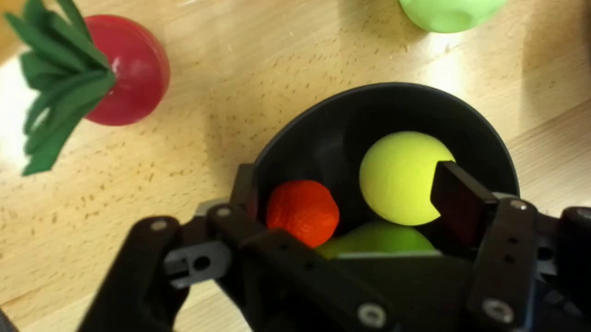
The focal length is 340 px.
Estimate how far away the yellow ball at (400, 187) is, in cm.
21.1
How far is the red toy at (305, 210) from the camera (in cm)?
20.3
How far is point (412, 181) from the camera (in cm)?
19.5
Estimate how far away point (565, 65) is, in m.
0.26
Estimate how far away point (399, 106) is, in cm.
20.0
